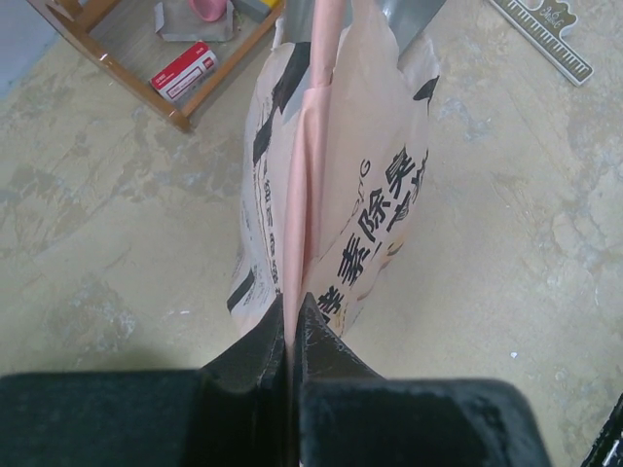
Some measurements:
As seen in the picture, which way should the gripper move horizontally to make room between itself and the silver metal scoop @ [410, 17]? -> Left
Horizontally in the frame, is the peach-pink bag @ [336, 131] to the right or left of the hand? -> Right
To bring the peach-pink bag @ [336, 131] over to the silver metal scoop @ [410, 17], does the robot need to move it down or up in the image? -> Up
